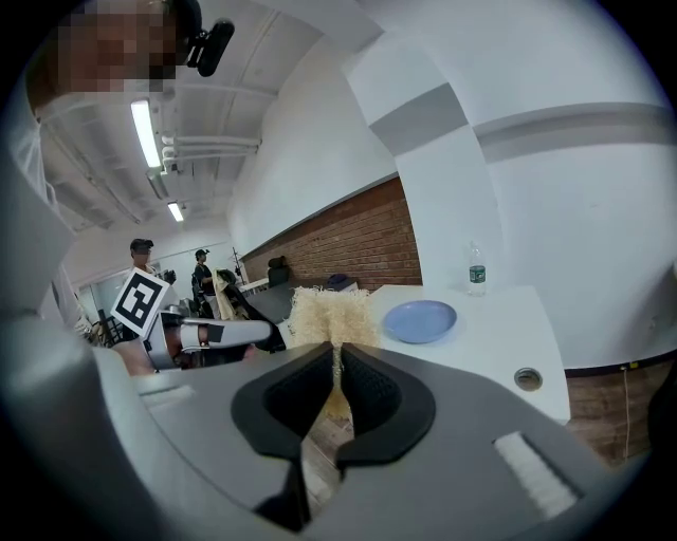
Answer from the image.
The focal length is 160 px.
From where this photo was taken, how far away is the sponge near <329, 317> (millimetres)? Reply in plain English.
From the viewpoint of this photo, the sponge near <329, 317> is 112 millimetres away.

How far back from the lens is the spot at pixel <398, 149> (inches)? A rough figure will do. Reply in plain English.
Measured from the camera, the spot at pixel <398, 149> is 27 inches away.

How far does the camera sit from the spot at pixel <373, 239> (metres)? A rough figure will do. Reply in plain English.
Seen from the camera, the spot at pixel <373, 239> lies at a depth of 1.20 metres.

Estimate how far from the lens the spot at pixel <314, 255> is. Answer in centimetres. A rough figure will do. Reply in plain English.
The distance from the camera to the spot at pixel <314, 255> is 182 centimetres.

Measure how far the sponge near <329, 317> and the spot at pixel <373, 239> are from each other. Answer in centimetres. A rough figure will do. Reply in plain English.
The Euclidean distance from the sponge near <329, 317> to the spot at pixel <373, 239> measures 115 centimetres.

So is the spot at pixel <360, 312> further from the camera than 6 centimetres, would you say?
yes

